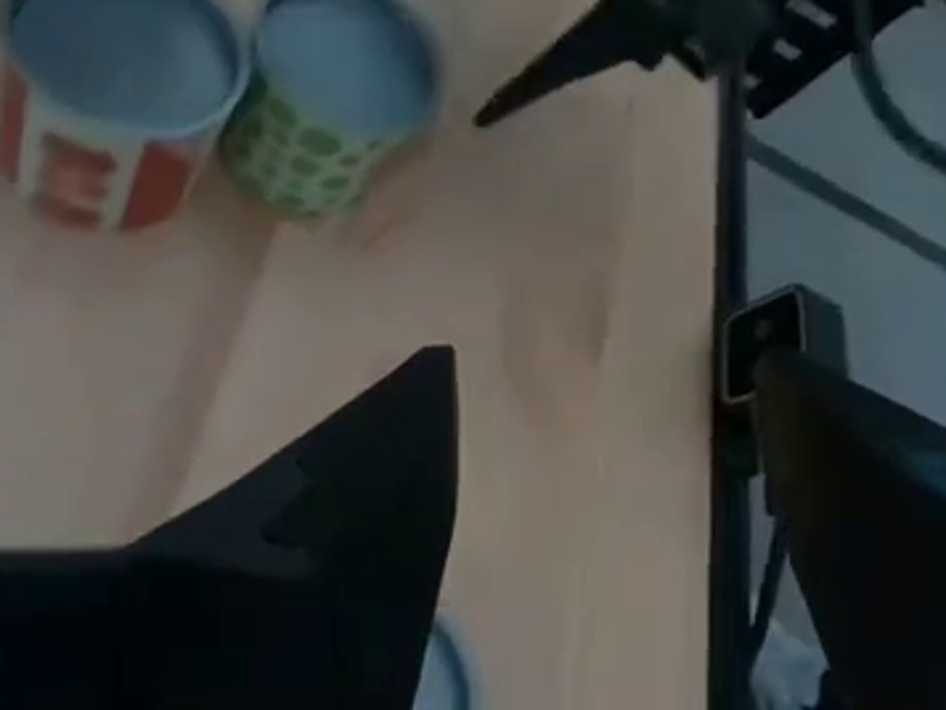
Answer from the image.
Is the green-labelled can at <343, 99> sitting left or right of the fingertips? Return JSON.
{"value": "left"}
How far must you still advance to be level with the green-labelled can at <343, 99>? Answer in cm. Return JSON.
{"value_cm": 17.5}
